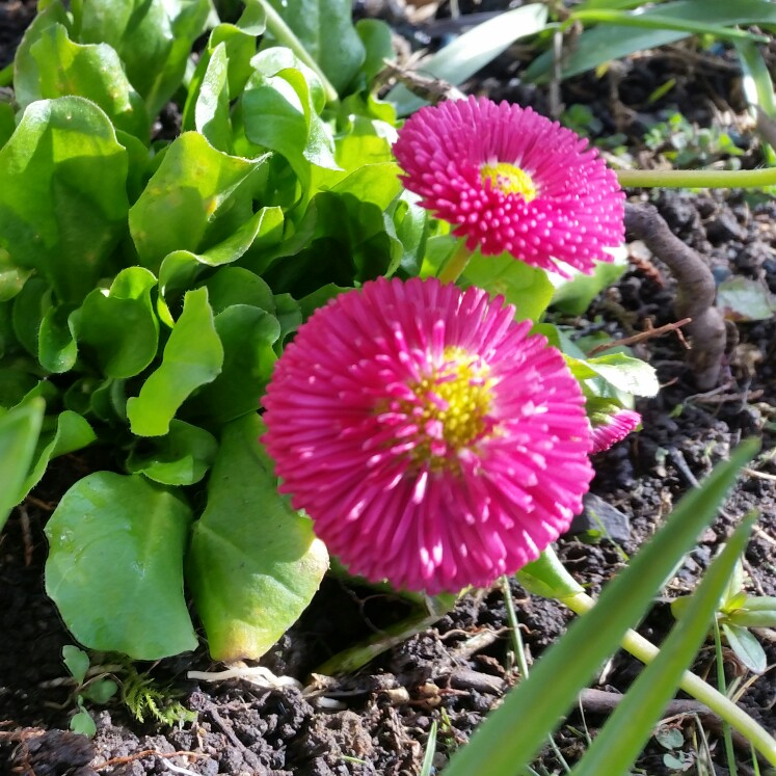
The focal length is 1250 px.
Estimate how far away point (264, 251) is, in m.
0.204
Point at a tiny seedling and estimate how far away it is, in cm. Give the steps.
Position in the image: (85, 689)
Opposite edges: (76, 646), (92, 737)
Span in the image = √((92 − 76)² + (737 − 646)²) = 92 px
True span ≈ 1.3 cm
Distance = focal length × true span ÷ span in the image = 1250 × 1.3 ÷ 92 = 17.7 cm
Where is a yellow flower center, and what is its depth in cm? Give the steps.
Position in the image: (450, 406)
Opposite edges: (427, 463), (471, 353)
Span in the image = √((471 − 427)² + (463 − 353)²) = 118 px
True span ≈ 1.5 cm
Distance = focal length × true span ÷ span in the image = 1250 × 1.5 ÷ 118 = 15.9 cm
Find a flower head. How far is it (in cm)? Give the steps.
Position in the image: (428, 434)
Opposite edges: (291, 344), (565, 528)
Span in the image = √((565 − 291)² + (528 − 344)²) = 330 px
True span ≈ 4.1 cm
Distance = focal length × true span ÷ span in the image = 1250 × 4.1 ÷ 330 = 15.5 cm
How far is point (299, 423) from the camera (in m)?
0.155
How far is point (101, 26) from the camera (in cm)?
21.7
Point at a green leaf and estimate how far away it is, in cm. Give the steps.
Position in the image: (250, 551)
Opposite edges: (246, 416), (252, 657)
Span in the image = √((252 − 246)² + (657 − 416)²) = 241 px
True span ≈ 3.5 cm
Distance = focal length × true span ÷ span in the image = 1250 × 3.5 ÷ 241 = 18.2 cm
